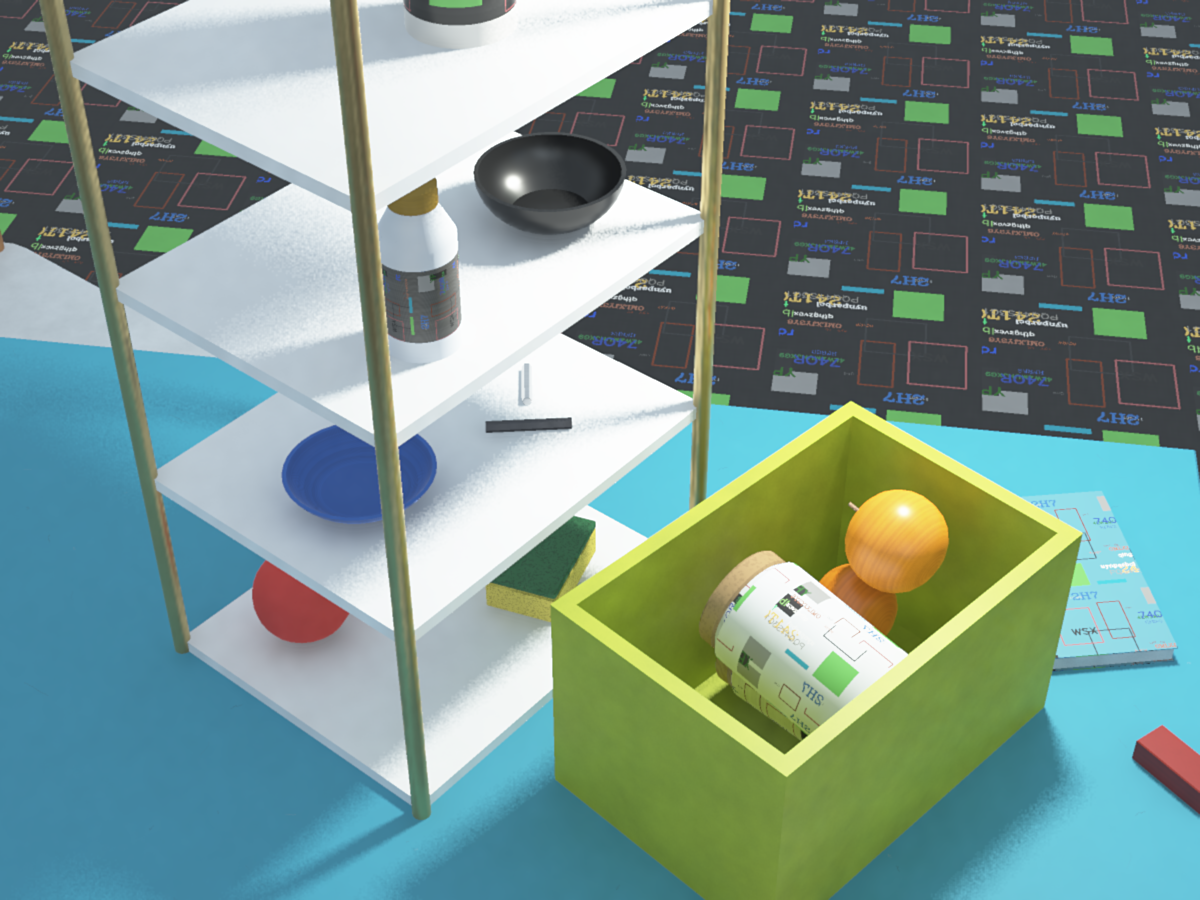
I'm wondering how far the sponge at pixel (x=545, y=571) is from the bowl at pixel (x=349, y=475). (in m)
0.19

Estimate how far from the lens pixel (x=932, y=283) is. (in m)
2.89

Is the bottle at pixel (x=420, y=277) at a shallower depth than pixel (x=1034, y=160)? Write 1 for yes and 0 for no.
1

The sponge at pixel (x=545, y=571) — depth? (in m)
1.40

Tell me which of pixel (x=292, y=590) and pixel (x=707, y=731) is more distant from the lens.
pixel (x=292, y=590)

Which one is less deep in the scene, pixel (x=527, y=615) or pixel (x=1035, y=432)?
pixel (x=527, y=615)

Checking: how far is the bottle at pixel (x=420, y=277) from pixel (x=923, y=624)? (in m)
0.52

